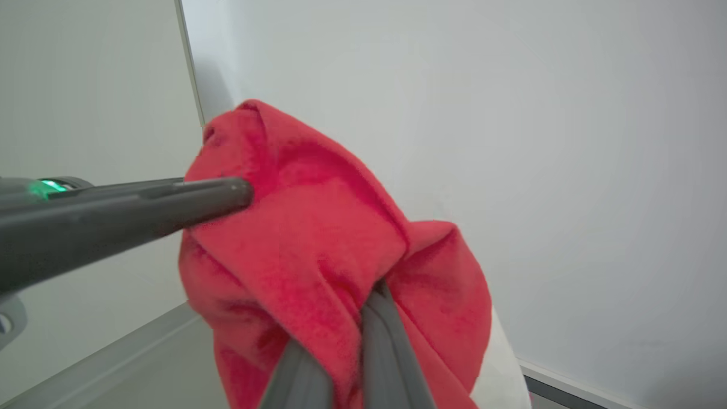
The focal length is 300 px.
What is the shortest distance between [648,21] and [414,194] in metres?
0.411

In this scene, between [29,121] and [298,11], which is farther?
[298,11]

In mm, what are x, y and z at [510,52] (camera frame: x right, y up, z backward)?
(217, 224, -457)

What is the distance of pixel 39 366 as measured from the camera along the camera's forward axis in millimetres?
509

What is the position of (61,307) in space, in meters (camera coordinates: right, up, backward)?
(-0.607, -0.205, -0.537)

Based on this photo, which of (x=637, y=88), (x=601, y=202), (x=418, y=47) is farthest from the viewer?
(x=418, y=47)

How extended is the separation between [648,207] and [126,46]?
95.5cm

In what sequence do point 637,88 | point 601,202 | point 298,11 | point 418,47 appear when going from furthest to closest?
point 298,11 → point 418,47 → point 601,202 → point 637,88

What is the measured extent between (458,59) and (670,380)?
0.638 m

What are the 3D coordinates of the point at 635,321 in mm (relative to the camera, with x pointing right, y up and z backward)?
(443, -189, -458)

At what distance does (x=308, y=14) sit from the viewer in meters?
0.647

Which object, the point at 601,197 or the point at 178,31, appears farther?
the point at 178,31

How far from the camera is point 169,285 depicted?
71.7 cm

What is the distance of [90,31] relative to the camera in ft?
1.773

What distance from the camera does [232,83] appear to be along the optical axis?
886 millimetres

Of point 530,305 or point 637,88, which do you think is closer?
point 637,88

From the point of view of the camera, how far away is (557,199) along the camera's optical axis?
1.566ft

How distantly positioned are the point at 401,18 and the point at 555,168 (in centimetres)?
35.8

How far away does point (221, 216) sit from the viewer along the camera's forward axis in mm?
96

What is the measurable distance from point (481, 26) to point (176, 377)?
95.3 centimetres

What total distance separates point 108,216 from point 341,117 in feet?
2.102

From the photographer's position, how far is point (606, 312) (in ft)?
1.576

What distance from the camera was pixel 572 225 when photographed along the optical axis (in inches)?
18.73
